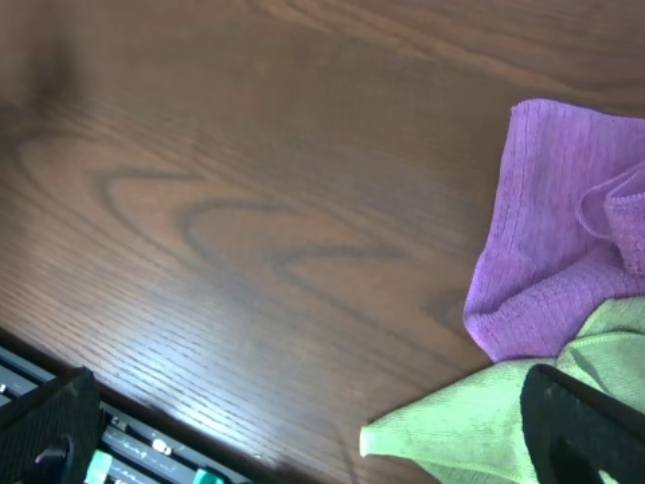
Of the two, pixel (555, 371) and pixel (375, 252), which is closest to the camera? pixel (555, 371)
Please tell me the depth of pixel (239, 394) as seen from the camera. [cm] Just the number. 35.9
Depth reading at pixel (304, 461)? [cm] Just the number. 34.4
